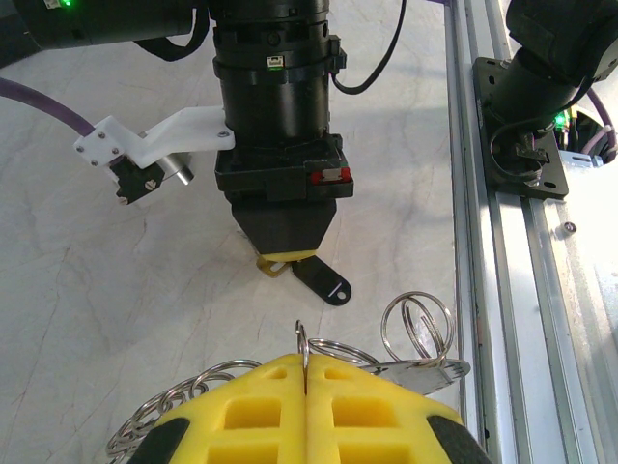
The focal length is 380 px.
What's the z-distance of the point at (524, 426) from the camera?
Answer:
Roughly 22.8 centimeters from the viewpoint.
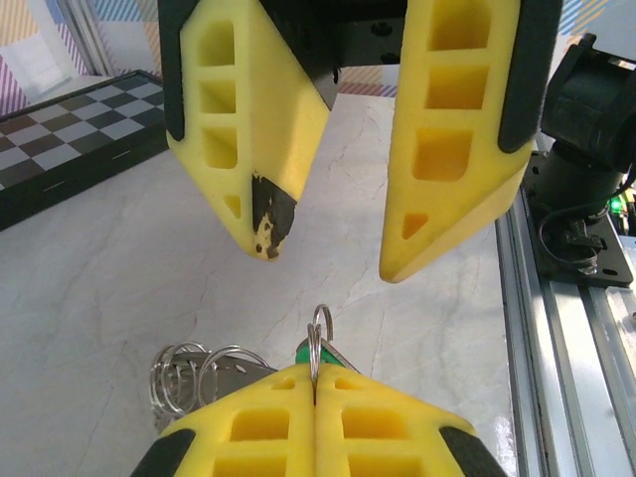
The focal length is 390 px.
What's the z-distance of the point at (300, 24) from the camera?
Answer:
Roughly 10.8 centimeters from the viewpoint.
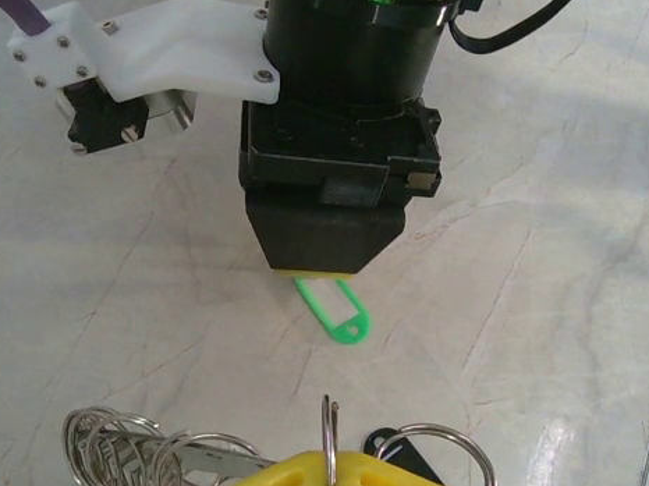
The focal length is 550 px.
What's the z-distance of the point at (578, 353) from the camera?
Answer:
Roughly 27.0 centimeters from the viewpoint.
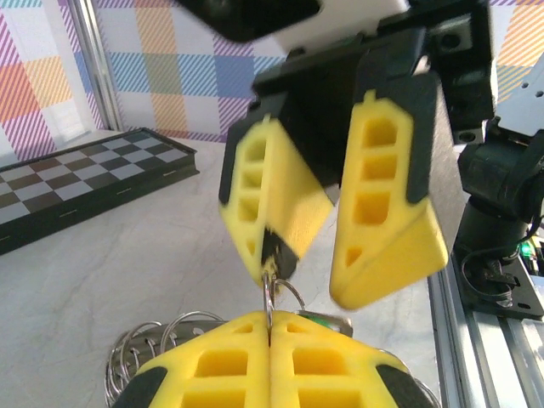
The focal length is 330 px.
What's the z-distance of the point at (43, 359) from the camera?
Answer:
Roughly 29.0 centimeters from the viewpoint.
